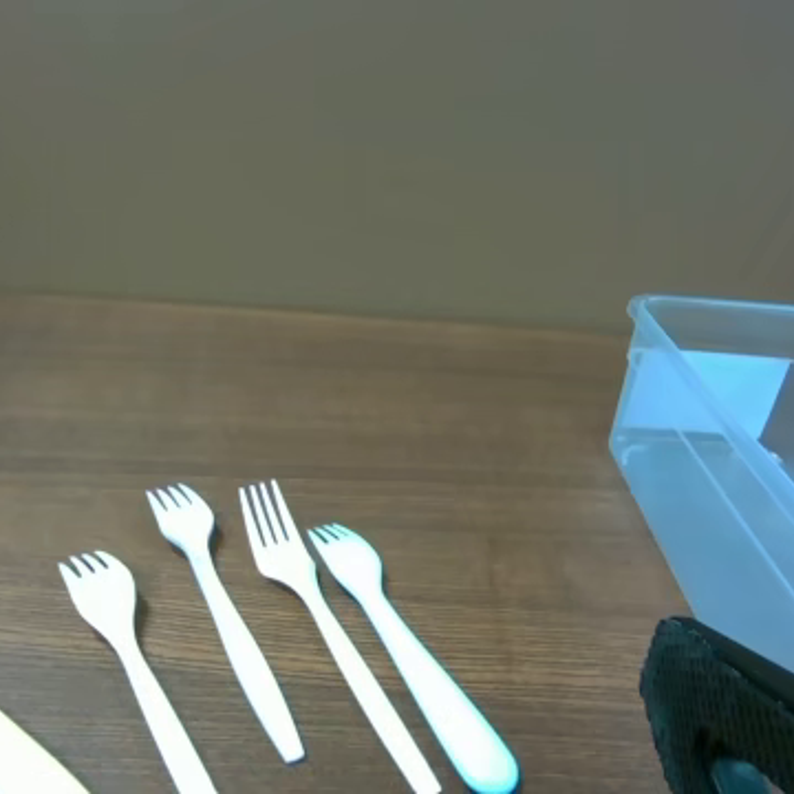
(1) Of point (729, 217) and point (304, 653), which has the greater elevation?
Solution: point (729, 217)
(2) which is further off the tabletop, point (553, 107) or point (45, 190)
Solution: point (553, 107)
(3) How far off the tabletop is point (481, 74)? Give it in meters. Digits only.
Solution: 0.197
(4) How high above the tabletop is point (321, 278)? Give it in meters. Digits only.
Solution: 0.028
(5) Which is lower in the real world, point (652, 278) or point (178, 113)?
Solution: point (652, 278)
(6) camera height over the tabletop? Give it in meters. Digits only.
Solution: 0.249
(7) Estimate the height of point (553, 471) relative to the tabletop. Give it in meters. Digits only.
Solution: 0.000
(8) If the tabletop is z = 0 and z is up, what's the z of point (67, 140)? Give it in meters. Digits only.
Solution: 0.130
